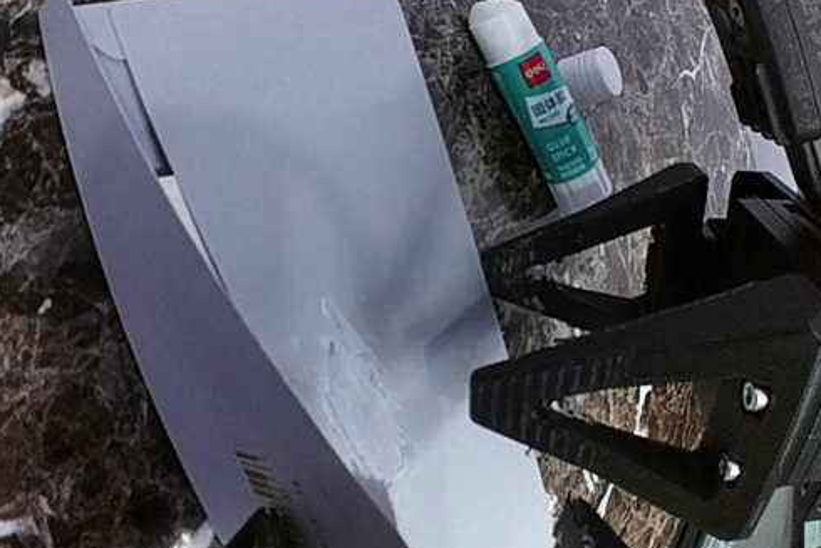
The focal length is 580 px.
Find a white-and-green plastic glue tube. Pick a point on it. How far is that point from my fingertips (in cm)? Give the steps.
Where the fingertips would meet: pixel (423, 531), depth ≈ 9.2 cm
White-and-green plastic glue tube: pixel (521, 66), depth ≈ 19.3 cm
Ahead = object depth − fingertip depth = 19.3 − 9.2 = 10.1 cm
Right of the fingertips ≈ 3.7 cm
Down from the fingertips ≈ -11.0 cm
Total distance = √(ahead² + right² + down²) = √(10.1² + 3.7² + (-11.0)²) = 15.4 cm
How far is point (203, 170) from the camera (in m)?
0.125
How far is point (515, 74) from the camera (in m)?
0.195
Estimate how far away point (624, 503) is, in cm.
24.4
